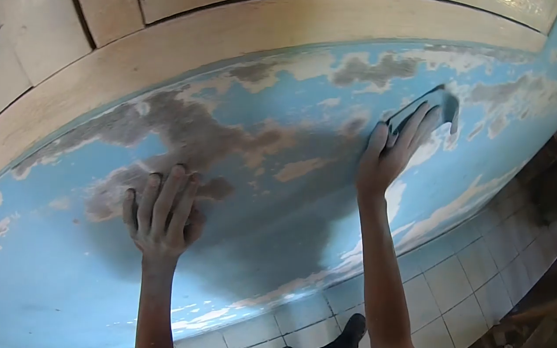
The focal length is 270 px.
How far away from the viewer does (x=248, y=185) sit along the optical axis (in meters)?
0.325

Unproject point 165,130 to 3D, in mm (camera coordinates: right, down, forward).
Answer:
(-96, -39, 213)

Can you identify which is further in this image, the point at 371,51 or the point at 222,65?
the point at 371,51

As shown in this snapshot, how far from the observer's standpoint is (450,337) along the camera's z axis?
1157 millimetres

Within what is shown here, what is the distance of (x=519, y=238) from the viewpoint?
141.4cm

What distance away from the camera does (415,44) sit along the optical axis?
0.219m

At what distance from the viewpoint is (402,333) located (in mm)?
310

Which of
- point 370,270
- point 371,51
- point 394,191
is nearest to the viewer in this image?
point 371,51

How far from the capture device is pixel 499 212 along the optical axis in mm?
1602

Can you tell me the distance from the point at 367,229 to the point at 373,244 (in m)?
0.026

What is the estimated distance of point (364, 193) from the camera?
1.196 feet

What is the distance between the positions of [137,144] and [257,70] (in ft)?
0.388

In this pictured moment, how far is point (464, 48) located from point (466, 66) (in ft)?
0.122

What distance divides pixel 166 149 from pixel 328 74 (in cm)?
15.9

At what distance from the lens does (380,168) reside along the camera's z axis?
34.4cm

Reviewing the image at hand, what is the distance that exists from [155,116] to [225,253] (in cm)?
32.6

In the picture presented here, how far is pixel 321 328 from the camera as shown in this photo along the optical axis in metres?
1.269

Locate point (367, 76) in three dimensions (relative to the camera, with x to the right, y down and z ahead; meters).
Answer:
(0.084, -0.098, 0.241)

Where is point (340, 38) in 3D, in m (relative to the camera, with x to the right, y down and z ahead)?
(0.048, -0.113, 0.198)

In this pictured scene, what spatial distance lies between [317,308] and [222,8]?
147.5 centimetres

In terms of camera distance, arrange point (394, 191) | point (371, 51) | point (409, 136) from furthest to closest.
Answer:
point (394, 191) > point (409, 136) > point (371, 51)
